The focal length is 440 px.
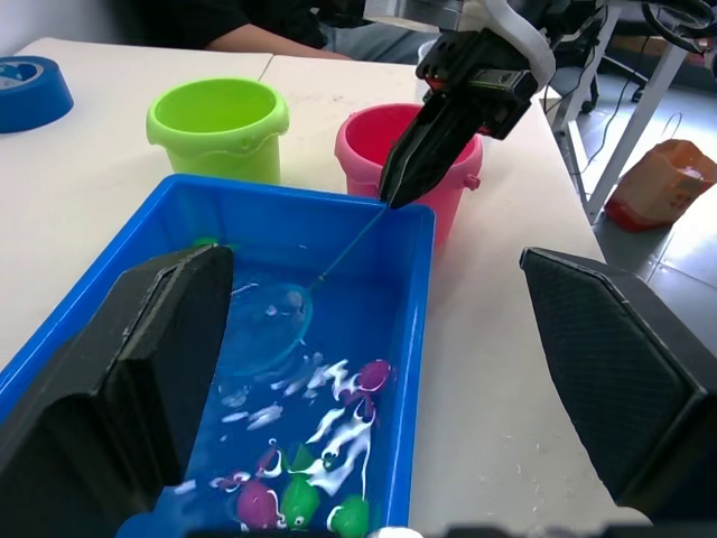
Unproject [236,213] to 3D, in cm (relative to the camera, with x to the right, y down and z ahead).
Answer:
(-9.1, -4.1, 33.5)

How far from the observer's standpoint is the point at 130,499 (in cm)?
6.5

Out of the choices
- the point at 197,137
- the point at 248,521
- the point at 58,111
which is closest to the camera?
the point at 248,521

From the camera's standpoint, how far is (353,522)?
21.3 cm

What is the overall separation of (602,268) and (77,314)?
257 mm

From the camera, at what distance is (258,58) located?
0.732 meters

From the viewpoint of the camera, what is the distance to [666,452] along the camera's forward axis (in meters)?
0.061

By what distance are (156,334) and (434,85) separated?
235mm

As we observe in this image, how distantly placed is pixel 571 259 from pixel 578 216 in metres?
0.389

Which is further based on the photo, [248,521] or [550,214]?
[550,214]

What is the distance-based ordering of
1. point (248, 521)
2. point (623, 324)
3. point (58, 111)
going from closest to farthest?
point (623, 324)
point (248, 521)
point (58, 111)

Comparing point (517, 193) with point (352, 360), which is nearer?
point (352, 360)

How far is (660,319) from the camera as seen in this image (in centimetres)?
6.5

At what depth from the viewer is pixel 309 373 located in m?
0.280

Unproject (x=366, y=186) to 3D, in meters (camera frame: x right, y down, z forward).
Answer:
(0.007, -0.060, 0.326)

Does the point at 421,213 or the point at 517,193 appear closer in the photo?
the point at 421,213

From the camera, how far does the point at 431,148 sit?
0.254 m

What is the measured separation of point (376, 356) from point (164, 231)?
0.173 m

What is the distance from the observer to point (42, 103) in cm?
54.4

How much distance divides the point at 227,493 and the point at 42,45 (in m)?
0.871

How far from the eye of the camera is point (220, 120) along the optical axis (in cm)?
41.9

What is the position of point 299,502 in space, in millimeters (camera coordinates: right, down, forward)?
(-30, 119, 223)

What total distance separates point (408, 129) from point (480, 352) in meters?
0.156
